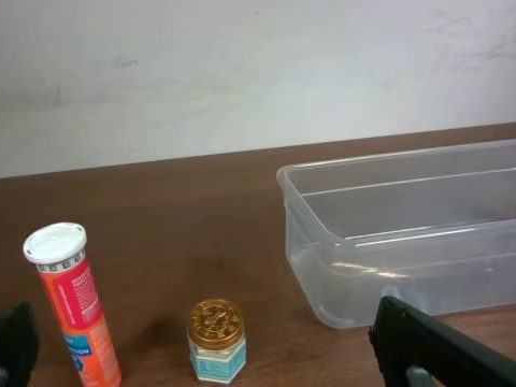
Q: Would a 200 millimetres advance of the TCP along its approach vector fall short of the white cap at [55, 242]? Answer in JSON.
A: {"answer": false}
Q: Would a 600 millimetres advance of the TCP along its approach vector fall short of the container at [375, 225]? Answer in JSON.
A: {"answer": false}
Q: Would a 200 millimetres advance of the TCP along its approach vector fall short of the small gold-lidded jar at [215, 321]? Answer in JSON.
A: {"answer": false}
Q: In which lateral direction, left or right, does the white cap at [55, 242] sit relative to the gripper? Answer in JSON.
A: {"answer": "left"}
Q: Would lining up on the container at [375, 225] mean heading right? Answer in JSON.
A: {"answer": true}
